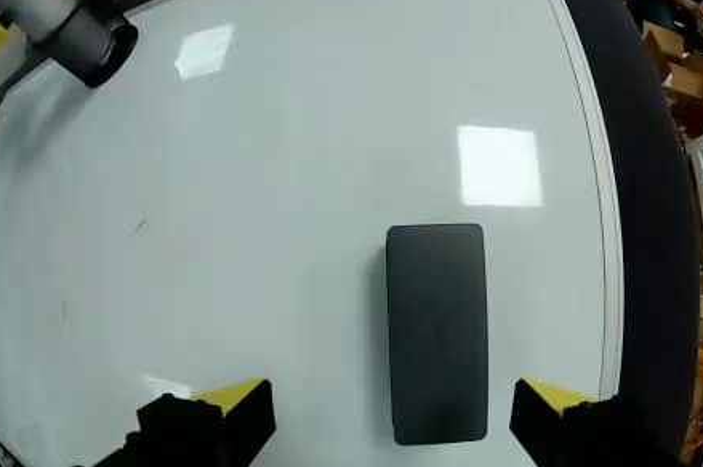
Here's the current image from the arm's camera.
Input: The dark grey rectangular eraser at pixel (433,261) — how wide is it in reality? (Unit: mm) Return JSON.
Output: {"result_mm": 45}
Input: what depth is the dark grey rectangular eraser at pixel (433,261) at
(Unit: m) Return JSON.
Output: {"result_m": 0.157}
